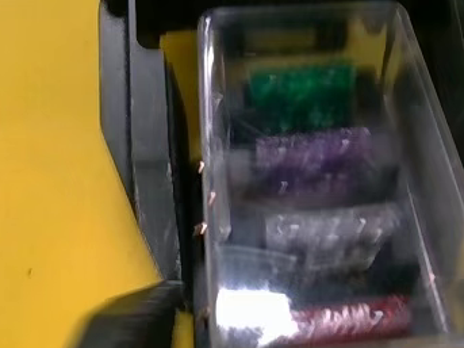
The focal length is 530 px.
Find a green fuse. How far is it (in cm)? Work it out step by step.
Pixel: (309, 98)
Edge pixels: (253, 104), (351, 94)
Span in the image = √((351 - 253)² + (104 - 94)²) = 99 px
Physical span ≈ 1.9 cm
Depth = focal length · physical span / span in the image = 530 · 1.9 / 99 = 10.2 cm
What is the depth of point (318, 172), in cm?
9.4
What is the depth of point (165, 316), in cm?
9.2
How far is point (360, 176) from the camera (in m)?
0.095
